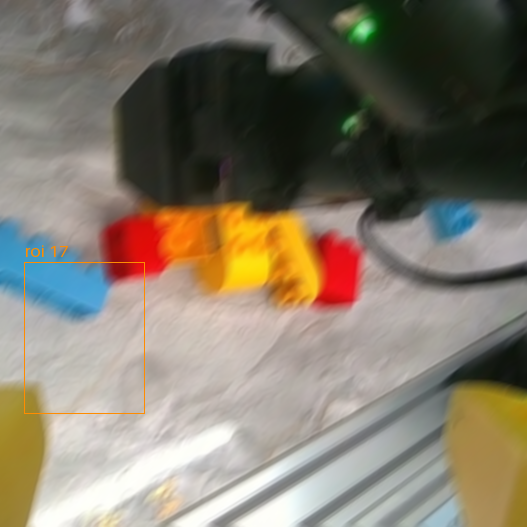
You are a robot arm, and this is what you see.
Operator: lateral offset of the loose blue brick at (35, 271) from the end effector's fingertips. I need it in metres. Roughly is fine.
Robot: left: 0.10 m
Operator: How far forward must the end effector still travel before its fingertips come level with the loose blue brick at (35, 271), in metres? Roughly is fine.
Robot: about 0.16 m
